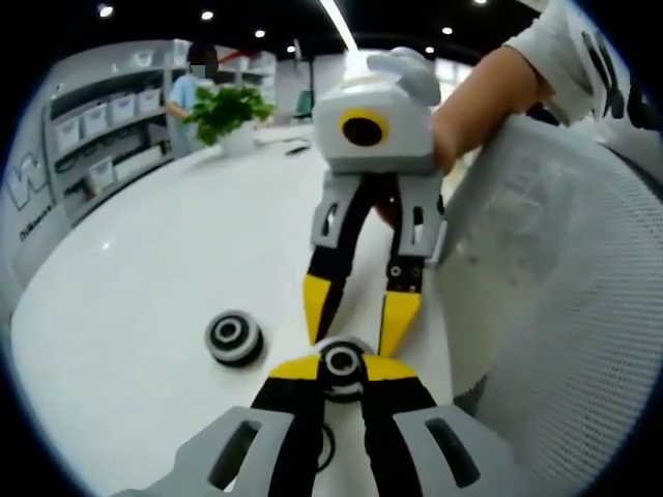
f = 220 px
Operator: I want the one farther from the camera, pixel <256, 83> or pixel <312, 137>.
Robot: The farther one is pixel <256, 83>.
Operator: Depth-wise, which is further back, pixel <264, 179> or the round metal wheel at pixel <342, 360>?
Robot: That's pixel <264, 179>.
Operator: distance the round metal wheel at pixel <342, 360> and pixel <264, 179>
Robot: I'd say 42.2cm.
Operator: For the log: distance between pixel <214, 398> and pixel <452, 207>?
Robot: It's about 30.6cm.
